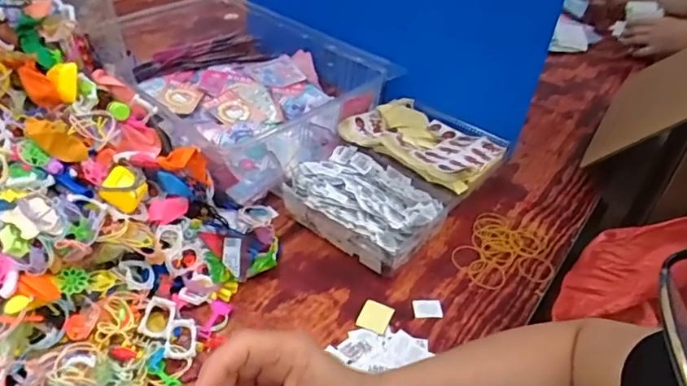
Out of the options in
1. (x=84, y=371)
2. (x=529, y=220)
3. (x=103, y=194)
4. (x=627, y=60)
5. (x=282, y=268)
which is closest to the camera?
(x=84, y=371)

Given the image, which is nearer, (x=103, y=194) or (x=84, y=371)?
(x=84, y=371)

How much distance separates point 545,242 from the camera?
2.317ft

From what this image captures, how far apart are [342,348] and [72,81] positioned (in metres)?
0.446

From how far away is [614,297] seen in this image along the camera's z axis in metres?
0.573

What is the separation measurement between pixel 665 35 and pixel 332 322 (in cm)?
93.1

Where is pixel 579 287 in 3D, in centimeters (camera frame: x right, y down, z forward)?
(26.0, 10.3, 58.1)

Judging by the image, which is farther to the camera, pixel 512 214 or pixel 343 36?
pixel 343 36

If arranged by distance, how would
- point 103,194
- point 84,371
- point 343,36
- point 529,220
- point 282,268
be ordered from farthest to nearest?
point 343,36, point 529,220, point 282,268, point 103,194, point 84,371

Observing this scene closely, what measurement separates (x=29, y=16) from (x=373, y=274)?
0.534 meters

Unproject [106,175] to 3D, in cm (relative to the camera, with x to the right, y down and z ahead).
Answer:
(-27.5, -2.0, 61.2)

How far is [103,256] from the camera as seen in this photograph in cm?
56.8

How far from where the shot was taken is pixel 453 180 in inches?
27.07

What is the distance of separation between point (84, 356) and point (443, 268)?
415mm

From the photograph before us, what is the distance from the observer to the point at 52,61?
2.143 ft

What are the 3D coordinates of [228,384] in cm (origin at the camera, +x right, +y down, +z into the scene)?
(-7.0, 11.7, 32.2)

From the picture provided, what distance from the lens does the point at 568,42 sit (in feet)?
3.826

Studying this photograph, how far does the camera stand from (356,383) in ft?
1.145

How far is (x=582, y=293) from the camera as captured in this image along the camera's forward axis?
580mm

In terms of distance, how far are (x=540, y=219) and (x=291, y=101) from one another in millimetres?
425

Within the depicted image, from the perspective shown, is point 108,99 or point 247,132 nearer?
point 108,99

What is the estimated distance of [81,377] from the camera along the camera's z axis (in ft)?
1.608

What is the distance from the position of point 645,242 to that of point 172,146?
61.7 cm
